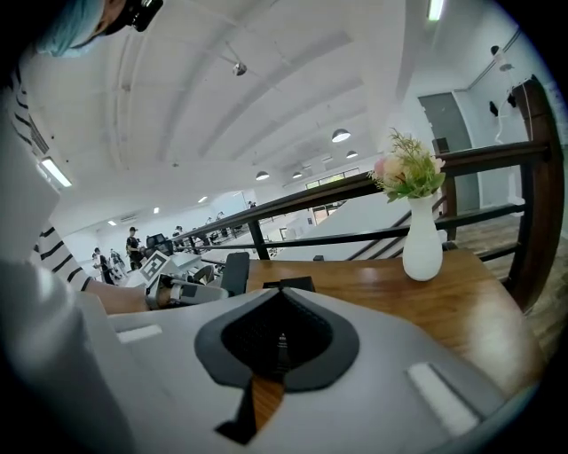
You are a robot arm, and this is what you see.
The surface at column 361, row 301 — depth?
280 millimeters

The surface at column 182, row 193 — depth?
4000 millimeters

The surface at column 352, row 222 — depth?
1715 millimeters

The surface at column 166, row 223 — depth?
3771 millimeters

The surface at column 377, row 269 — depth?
361 millimeters

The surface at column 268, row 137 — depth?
4358 millimeters

